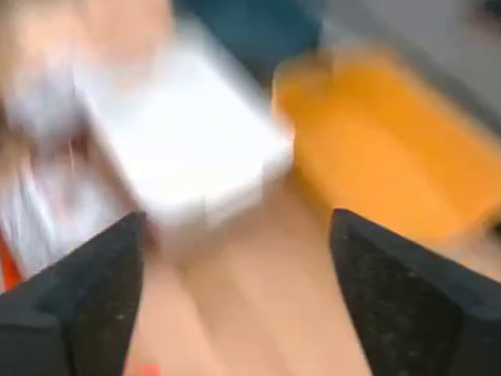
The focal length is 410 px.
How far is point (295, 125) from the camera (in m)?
0.45
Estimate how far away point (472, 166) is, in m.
0.39
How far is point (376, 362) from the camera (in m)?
0.09
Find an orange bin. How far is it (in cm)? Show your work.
Pixel: (397, 162)
Edge pixels: (279, 67), (473, 230)
Size in the image = √((473 − 279)² + (230 − 67)²) = 253 px
Actual size ≈ 26.6 cm
Depth = focal length × actual size / size in the image = 410 × 26.6 / 253 = 43.1 cm
